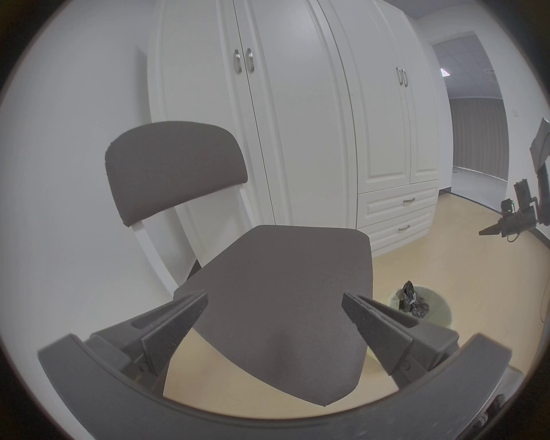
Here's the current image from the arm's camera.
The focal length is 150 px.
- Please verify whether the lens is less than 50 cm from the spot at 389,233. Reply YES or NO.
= NO
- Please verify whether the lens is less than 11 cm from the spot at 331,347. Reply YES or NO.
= NO
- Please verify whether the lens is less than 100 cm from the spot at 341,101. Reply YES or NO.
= YES
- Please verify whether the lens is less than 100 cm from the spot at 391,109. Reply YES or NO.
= YES
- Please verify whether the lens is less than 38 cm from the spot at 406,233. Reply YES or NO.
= NO
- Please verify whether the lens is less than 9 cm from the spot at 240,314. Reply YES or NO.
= NO
